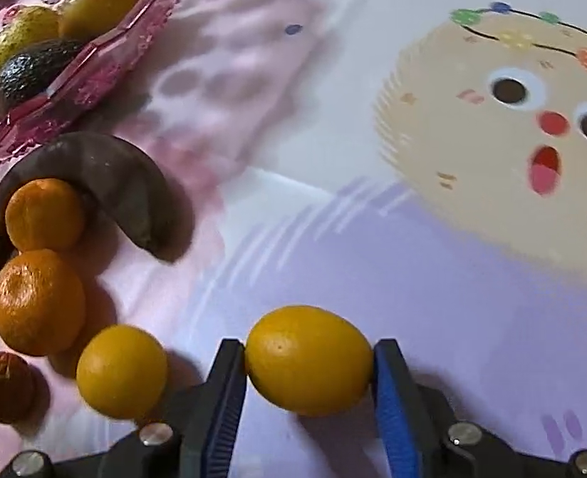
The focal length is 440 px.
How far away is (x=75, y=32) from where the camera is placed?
0.220 meters

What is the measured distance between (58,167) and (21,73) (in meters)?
0.074

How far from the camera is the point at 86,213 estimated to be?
192mm

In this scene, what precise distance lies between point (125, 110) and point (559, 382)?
0.255 m

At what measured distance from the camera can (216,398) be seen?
9.3cm

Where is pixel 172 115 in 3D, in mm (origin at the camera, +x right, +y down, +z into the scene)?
(-66, -67, 224)

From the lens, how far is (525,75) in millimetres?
180

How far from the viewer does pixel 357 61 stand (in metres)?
0.209

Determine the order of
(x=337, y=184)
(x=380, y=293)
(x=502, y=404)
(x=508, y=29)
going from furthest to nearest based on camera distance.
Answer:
(x=508, y=29)
(x=337, y=184)
(x=380, y=293)
(x=502, y=404)

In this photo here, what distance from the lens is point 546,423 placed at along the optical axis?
4.50 inches

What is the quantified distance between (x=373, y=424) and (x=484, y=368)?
1.61 inches

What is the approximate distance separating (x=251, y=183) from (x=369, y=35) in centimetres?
10.9

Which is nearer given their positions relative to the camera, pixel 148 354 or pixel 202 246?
pixel 148 354

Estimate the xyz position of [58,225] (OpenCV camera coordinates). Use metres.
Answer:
(-0.105, -0.006, 0.174)

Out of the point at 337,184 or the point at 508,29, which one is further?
the point at 508,29

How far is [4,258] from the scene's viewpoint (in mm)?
211

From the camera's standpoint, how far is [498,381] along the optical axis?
12.5 centimetres

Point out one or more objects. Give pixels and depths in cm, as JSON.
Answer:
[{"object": "cloth-covered table", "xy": [449, 203], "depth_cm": 16.0}, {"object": "smooth yellow-orange citrus", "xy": [308, 369], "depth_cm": 10.7}]
